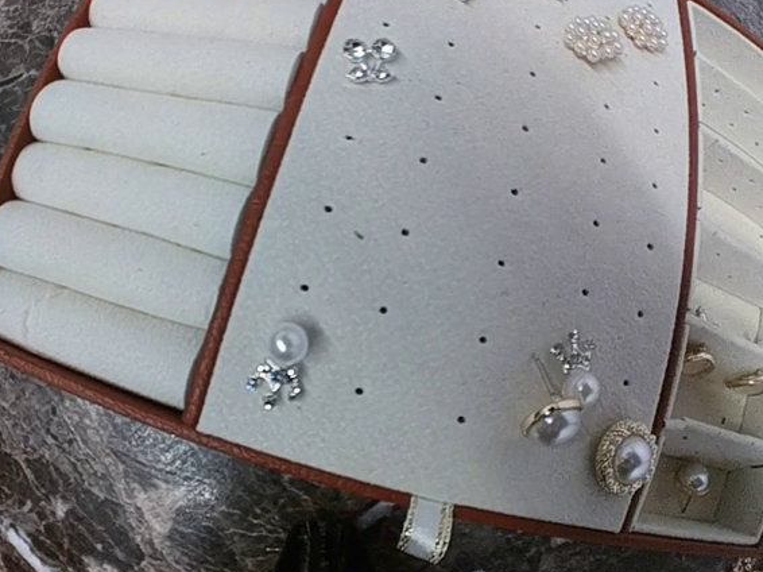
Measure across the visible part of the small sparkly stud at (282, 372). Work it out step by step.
Physical span: about 1.5 cm
Endpoints: (263, 407), (306, 332)
Span in the image = sqrt((306 - 263)^2 + (407 - 332)^2) = 86 px
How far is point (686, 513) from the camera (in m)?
0.093
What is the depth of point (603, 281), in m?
0.079
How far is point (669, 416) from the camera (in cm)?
7.8
